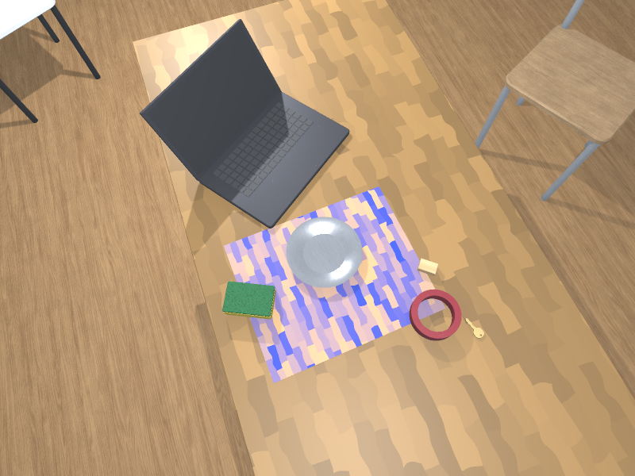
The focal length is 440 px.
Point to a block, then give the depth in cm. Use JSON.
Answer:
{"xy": [427, 266], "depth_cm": 96.6}

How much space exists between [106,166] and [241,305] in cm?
153.3

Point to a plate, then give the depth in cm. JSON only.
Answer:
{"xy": [324, 252], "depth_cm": 99.5}

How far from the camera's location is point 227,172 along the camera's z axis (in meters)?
1.072

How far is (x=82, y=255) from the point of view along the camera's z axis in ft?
6.332

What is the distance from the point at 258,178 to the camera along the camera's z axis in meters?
1.064

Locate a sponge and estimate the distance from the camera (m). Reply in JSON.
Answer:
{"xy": [249, 300], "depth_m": 0.926}

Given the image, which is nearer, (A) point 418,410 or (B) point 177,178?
(A) point 418,410

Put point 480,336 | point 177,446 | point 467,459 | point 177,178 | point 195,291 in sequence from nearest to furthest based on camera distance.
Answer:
point 467,459 → point 480,336 → point 177,178 → point 177,446 → point 195,291

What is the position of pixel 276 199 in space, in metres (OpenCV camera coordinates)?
(-0.096, -0.090, 1.042)

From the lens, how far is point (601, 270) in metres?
1.868

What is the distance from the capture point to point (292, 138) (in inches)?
43.63

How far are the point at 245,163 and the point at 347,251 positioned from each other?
1.096ft

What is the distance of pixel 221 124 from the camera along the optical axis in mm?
1069

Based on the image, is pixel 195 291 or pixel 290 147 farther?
pixel 195 291

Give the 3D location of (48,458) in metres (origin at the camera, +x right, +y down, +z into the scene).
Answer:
(-0.979, 0.800, 1.616)

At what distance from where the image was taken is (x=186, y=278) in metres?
1.880

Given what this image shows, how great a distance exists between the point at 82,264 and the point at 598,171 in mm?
2356

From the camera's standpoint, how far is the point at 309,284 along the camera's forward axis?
95.3 centimetres

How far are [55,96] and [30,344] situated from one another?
1.274 meters
